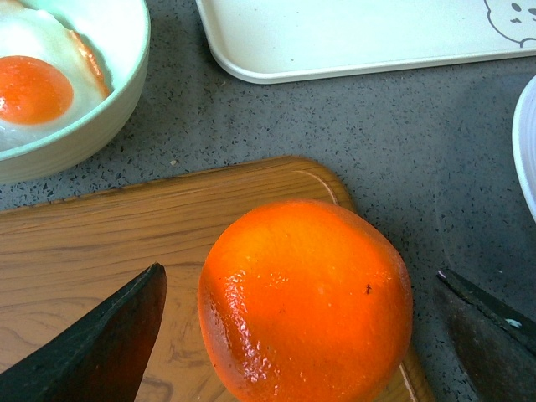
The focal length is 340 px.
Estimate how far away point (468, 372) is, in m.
0.086
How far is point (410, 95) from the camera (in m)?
0.233
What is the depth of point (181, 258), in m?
0.151
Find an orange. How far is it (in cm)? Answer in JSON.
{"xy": [305, 296], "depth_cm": 9.1}
